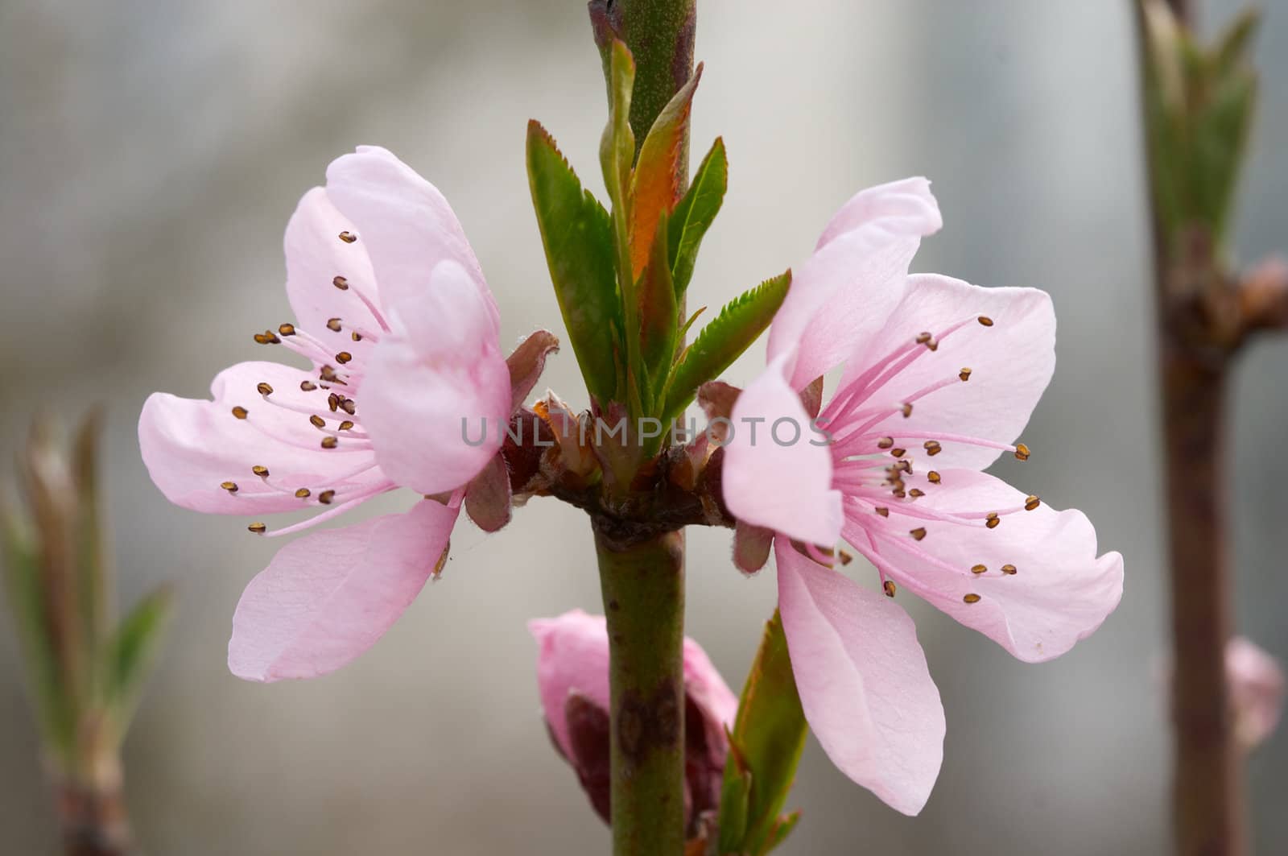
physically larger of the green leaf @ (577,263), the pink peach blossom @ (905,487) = pink peach blossom
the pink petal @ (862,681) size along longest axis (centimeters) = 1.6
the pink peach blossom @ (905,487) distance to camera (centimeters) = 9.9
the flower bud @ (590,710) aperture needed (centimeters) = 1.1
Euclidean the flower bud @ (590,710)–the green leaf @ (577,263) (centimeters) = 3.0
